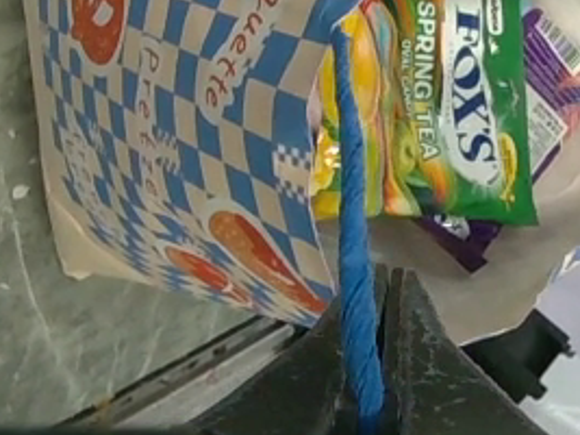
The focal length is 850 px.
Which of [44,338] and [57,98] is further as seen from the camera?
[44,338]

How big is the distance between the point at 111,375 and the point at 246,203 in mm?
255

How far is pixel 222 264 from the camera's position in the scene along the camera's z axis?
31.5 centimetres

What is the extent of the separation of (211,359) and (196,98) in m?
0.307

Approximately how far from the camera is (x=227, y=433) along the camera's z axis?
0.256ft

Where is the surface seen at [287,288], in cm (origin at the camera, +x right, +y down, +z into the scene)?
(0.0, 2.3, 28.8)

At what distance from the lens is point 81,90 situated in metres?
0.350

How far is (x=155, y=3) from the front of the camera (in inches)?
11.61

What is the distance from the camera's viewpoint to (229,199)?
28.3 cm

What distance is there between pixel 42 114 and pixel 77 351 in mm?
142

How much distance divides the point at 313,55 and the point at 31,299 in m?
0.258

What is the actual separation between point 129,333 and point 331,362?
1.362 feet

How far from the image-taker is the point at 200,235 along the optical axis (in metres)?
0.314

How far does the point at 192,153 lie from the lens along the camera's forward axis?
0.292 m

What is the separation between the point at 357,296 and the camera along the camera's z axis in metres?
0.120

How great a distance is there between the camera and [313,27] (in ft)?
0.789

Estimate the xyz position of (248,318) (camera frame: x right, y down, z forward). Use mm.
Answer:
(-25, 66, 574)

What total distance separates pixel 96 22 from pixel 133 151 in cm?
5.0

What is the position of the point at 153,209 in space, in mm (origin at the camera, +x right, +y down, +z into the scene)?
(-50, -3, 333)
